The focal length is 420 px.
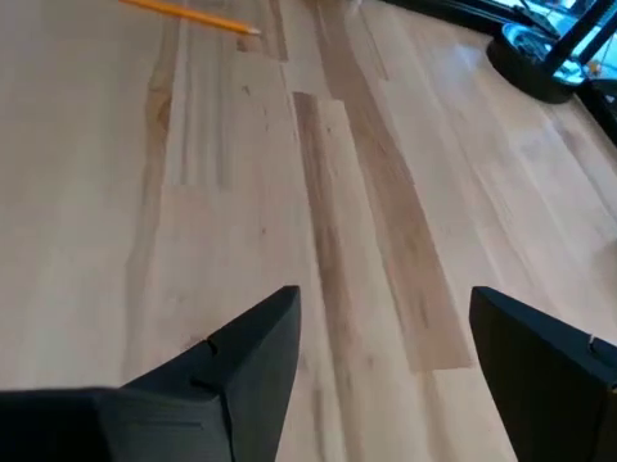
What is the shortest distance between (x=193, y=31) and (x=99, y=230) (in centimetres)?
20.7

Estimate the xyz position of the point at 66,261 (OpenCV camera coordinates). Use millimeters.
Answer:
(-112, 14, 206)

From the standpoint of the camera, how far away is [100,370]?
182 mm

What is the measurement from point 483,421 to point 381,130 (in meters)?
0.23

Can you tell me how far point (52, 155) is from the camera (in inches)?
9.42

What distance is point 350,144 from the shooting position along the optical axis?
0.32 meters

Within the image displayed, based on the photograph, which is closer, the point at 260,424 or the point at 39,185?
the point at 260,424

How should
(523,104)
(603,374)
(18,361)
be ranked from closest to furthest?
(603,374) < (18,361) < (523,104)

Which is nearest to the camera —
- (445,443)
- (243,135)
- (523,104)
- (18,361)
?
(18,361)

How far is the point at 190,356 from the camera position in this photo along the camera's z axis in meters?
0.07

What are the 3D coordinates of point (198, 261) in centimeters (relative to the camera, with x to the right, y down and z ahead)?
(-5.6, 1.6, 22.5)

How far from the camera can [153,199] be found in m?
0.24

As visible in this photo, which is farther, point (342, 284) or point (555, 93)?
point (555, 93)

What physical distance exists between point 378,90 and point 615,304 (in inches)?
10.53

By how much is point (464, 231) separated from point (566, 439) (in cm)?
24.9

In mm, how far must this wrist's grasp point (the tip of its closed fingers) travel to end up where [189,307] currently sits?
129

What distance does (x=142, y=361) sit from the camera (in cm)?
18.8

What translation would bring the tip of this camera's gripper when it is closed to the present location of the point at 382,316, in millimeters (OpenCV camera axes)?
(21, 30, 128)

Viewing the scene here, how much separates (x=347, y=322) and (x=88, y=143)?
7.06 inches

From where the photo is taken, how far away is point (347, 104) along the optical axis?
13.83 inches

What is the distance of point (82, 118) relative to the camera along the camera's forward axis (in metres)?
0.26

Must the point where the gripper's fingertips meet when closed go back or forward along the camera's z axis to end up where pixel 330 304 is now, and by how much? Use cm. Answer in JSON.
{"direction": "forward", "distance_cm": 12.4}

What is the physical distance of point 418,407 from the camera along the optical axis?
20.8 cm

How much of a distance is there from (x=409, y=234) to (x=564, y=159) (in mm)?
252

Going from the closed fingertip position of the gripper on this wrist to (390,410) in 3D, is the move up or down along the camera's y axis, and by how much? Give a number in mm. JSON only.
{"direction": "down", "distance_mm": 70}

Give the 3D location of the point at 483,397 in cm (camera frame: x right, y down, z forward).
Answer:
(9.7, 9.2, 22.1)

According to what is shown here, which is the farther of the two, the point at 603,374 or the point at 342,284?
the point at 342,284
